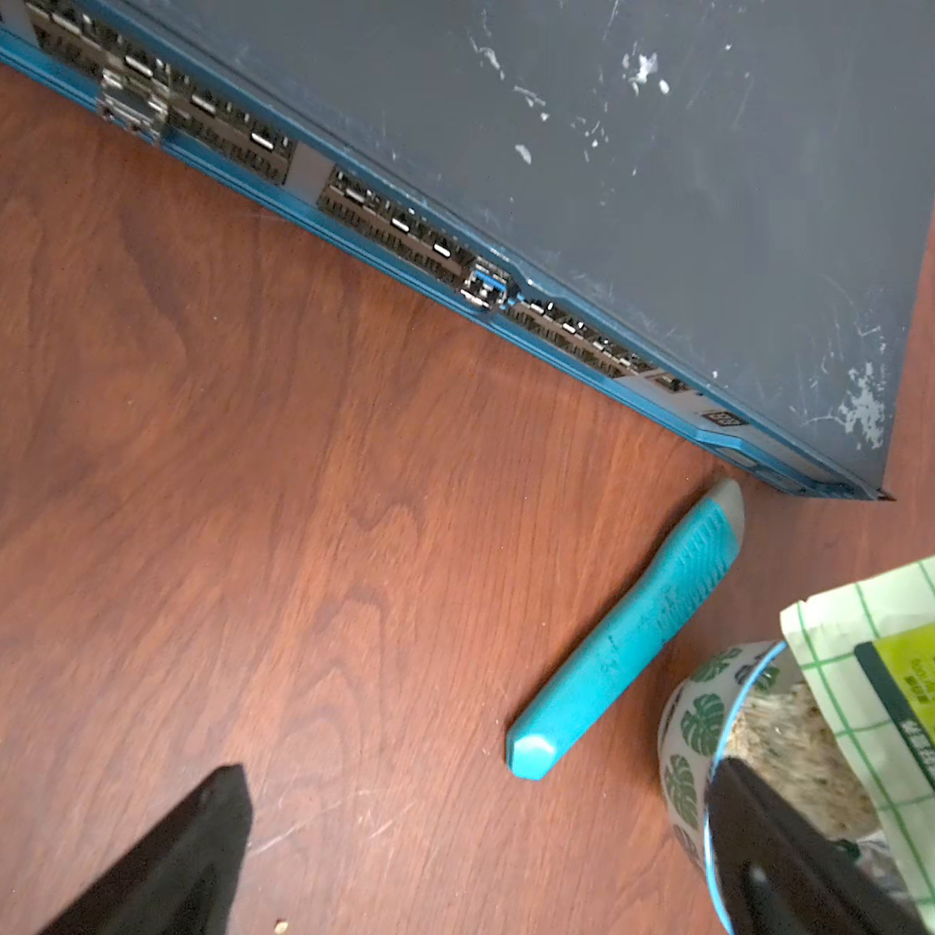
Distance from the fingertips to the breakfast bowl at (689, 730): 148 mm.
